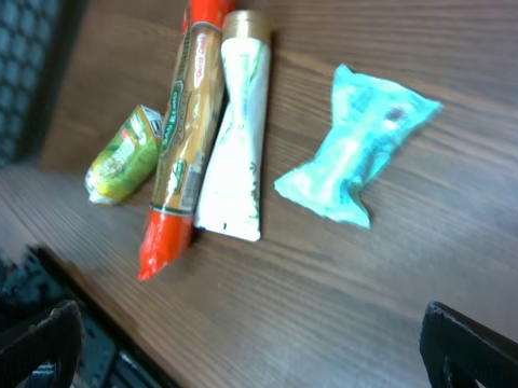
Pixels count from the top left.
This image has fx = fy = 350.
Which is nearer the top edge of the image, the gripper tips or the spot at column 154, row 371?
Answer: The gripper tips are nearer the top of the image than the spot at column 154, row 371.
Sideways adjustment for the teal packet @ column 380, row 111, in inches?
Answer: Best guess: 3.9 in to the right.
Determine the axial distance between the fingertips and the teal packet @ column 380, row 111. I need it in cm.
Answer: Approximately 20.0 cm.
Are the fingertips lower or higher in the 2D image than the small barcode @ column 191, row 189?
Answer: In the 2D image, the fingertips appear lower than the small barcode @ column 191, row 189.
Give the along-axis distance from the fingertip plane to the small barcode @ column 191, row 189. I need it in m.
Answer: About 0.234 m.
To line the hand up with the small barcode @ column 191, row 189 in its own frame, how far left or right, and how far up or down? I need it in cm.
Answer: You'd move 5.7 cm to the left and 6.5 cm down.
